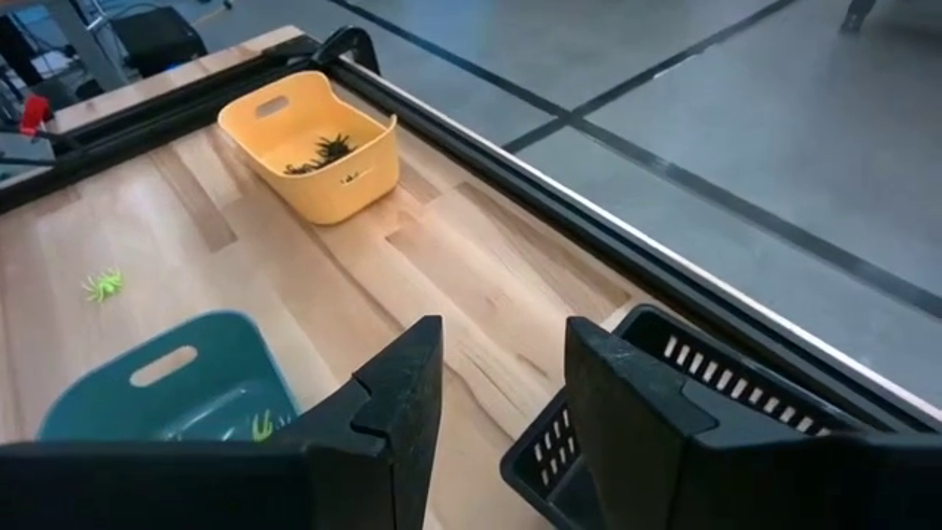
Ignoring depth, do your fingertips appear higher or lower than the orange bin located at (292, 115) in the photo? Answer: lower
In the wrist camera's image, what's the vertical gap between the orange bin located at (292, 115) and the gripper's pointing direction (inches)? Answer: up: 1.0 in
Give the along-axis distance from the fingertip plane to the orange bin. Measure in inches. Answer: 14.6 in
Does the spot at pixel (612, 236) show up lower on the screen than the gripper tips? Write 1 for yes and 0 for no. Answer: 0
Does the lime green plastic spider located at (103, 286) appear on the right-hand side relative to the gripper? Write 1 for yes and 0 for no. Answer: 0
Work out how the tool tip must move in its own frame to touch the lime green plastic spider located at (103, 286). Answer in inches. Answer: left: 11.4 in, then down: 3.6 in, then forward: 9.3 in
